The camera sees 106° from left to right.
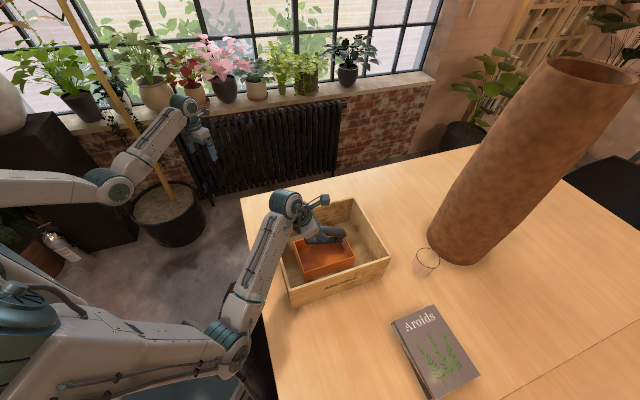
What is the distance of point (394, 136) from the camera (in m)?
2.36

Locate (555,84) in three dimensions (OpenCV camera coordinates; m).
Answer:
(0.488, -0.240, 0.507)

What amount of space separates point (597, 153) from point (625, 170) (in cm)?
196.1

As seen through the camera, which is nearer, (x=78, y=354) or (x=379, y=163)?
(x=78, y=354)

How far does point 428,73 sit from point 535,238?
1.63 meters

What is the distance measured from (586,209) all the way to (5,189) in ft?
6.61

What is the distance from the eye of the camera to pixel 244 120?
62.61 inches

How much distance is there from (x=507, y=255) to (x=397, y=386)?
0.67 metres

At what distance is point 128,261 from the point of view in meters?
1.70

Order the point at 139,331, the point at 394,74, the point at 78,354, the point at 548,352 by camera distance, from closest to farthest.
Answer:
the point at 78,354 < the point at 139,331 < the point at 548,352 < the point at 394,74

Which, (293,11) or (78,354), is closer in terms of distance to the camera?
(78,354)

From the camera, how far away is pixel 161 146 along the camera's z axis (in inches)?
32.02

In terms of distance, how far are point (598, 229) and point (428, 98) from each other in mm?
1530

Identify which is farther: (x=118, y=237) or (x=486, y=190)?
(x=118, y=237)

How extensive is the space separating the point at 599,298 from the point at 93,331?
4.548 feet

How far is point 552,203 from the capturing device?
1.17 m

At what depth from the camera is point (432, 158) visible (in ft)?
4.52

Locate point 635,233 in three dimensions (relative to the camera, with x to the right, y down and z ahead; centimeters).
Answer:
(136.8, 14.5, 105.9)

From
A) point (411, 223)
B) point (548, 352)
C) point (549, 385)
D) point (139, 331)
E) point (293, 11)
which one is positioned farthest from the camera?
point (293, 11)

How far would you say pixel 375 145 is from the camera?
7.737 feet

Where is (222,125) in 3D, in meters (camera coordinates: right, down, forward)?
(-0.621, -0.474, 1.556)

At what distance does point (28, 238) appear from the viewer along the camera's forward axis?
145.6 cm

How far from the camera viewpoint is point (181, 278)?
1.63 meters
